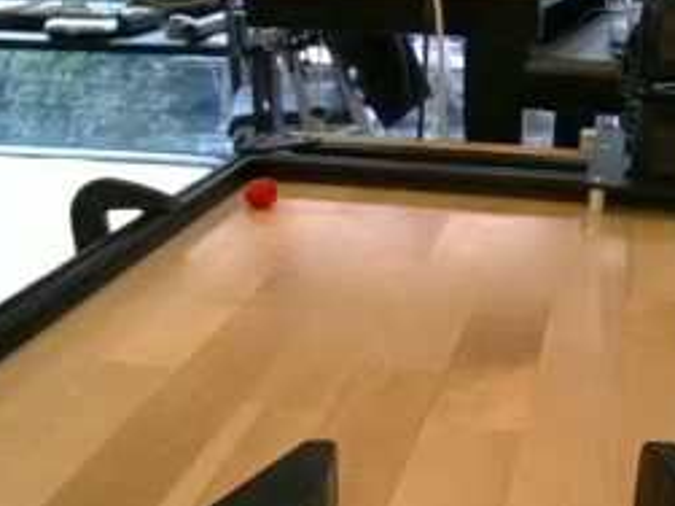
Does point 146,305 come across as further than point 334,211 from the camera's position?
No

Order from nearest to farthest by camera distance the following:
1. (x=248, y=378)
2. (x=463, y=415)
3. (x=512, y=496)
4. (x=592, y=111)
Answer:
(x=512, y=496) → (x=463, y=415) → (x=248, y=378) → (x=592, y=111)

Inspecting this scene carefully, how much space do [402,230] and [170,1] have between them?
6.338 feet

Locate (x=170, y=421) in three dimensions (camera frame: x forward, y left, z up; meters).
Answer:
(0.449, 0.085, -0.087)

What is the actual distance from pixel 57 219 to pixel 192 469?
323.5cm

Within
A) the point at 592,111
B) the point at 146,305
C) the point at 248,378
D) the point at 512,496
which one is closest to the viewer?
the point at 512,496

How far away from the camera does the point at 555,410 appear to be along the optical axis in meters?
0.447

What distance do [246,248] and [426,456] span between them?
311 mm

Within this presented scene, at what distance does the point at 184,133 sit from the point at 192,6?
97.6 centimetres

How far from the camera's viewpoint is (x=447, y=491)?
1.261 feet

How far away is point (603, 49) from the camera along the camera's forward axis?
120.3 centimetres

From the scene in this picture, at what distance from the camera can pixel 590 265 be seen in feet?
2.084

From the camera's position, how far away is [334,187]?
0.837 m

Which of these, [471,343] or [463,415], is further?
[471,343]

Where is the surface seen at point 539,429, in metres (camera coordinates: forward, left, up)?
(0.430, -0.103, -0.090)

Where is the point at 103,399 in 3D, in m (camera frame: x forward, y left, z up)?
(0.473, 0.124, -0.079)

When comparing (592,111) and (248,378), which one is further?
(592,111)

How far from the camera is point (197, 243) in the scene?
698 mm

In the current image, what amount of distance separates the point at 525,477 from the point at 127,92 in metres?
3.197

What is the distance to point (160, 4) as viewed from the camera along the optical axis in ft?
8.125

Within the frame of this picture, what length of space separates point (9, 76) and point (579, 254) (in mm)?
3207

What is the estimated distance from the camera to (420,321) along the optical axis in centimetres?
55.3

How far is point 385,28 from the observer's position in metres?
1.237
